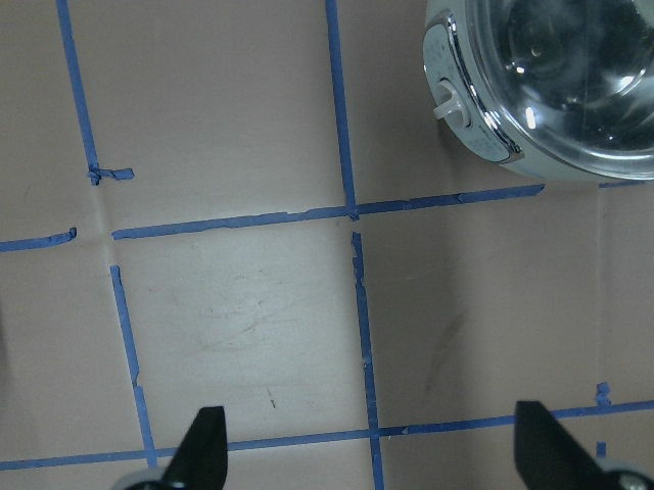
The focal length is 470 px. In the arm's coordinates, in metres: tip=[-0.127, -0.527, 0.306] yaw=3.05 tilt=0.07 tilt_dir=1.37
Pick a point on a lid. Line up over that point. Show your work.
Lid: at (564, 63)
Going straight down, the gripper lands at: (345, 250)
Offset right in the image: about 0.175 m
Offset up in the image: about 0.162 m
Image right, in the arm's axes = (cos(yaw), sin(yaw)) = (cos(3.05), sin(3.05)) = (-0.996, 0.091)
Image up, in the arm's axes = (-sin(yaw), cos(yaw)) = (-0.091, -0.996)
Move = offset right * image right + offset up * image up = 0.175 * (-0.996, 0.091) + 0.162 * (-0.091, -0.996) = (-0.189, -0.145) m
Target = tip + move = (-0.127, -0.527) + (-0.189, -0.145) = (-0.316, -0.672) m
Length of the move = sqrt((-0.189)^2 + (-0.145)^2) = 0.238 m
Already lined up (within 0.02 m)? 0.238 >= 0.02, so no
